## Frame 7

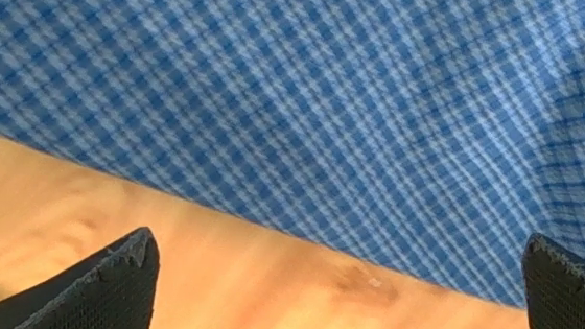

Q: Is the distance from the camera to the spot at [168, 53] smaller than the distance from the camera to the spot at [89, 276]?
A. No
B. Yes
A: A. No
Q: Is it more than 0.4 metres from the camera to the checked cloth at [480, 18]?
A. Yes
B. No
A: B. No
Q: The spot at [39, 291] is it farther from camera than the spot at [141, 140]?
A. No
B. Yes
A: A. No
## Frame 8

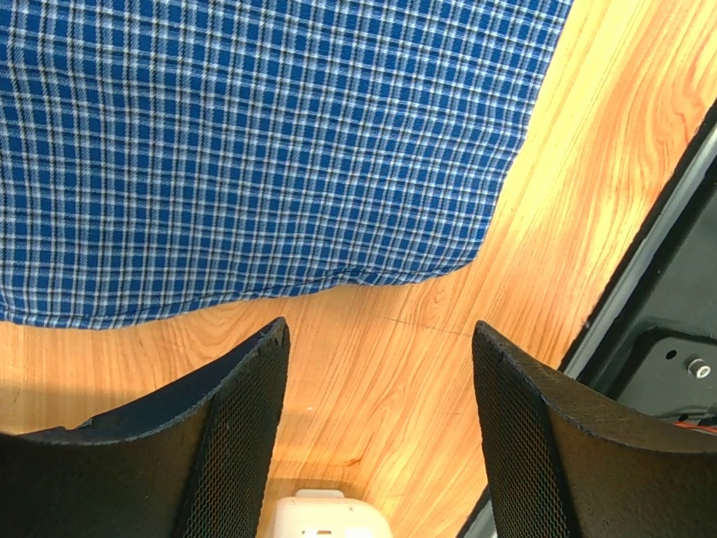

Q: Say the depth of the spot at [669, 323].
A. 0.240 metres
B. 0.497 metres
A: A. 0.240 metres
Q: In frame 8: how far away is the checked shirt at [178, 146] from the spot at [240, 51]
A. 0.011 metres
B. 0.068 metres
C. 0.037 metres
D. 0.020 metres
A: C. 0.037 metres
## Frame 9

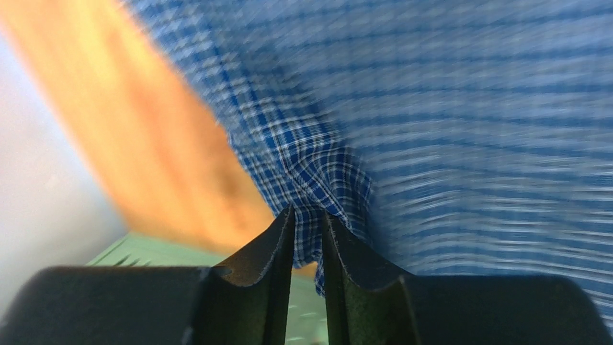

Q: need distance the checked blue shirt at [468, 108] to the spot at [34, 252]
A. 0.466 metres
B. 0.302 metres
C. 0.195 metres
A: B. 0.302 metres
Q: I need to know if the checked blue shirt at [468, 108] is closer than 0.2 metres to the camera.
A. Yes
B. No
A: A. Yes
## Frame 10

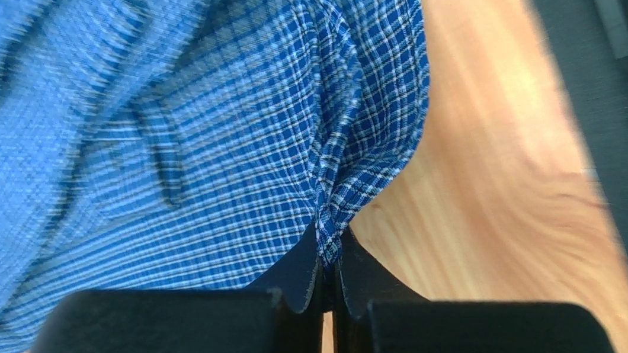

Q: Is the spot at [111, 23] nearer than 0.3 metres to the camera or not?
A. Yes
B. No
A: A. Yes
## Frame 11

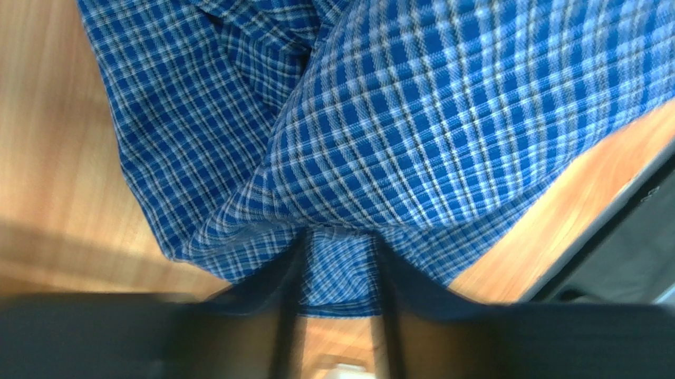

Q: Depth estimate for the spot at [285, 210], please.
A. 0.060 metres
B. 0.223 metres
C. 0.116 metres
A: C. 0.116 metres
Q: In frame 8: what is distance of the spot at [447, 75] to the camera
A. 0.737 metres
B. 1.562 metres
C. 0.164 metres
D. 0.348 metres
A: C. 0.164 metres
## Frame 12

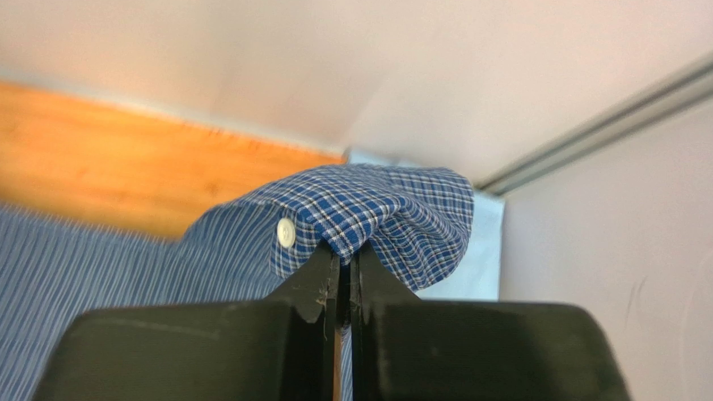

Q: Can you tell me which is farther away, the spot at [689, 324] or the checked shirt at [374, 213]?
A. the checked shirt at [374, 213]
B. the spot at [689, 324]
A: B. the spot at [689, 324]
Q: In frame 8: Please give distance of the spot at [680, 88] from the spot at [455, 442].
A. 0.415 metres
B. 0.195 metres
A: B. 0.195 metres
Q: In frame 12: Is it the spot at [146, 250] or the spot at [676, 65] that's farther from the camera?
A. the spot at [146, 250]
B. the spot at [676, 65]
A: A. the spot at [146, 250]
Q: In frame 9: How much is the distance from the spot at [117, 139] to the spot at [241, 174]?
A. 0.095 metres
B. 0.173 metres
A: A. 0.095 metres
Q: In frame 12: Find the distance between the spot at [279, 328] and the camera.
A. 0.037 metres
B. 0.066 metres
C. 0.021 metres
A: A. 0.037 metres
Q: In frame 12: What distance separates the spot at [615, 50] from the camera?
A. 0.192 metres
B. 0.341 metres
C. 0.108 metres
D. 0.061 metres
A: B. 0.341 metres
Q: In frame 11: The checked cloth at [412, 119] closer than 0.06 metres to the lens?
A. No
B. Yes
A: A. No
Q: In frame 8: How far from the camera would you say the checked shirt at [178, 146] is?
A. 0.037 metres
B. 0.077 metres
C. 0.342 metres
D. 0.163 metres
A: D. 0.163 metres
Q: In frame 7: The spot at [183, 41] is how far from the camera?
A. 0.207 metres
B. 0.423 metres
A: A. 0.207 metres
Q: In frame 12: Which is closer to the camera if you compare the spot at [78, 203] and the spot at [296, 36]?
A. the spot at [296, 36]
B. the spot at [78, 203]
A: A. the spot at [296, 36]
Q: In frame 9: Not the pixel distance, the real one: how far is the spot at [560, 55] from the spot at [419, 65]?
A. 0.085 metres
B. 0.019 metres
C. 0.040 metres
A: C. 0.040 metres
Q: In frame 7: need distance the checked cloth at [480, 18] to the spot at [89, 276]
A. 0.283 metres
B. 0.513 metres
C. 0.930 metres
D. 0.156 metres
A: D. 0.156 metres
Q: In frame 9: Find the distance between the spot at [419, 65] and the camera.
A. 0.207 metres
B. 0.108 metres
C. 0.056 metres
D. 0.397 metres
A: B. 0.108 metres
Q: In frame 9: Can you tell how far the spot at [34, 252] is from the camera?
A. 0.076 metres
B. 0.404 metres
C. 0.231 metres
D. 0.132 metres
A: C. 0.231 metres
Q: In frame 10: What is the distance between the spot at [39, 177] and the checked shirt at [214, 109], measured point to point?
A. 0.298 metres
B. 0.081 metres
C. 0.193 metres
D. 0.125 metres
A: D. 0.125 metres
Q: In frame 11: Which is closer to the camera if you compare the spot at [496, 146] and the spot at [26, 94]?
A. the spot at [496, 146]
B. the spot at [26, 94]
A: A. the spot at [496, 146]
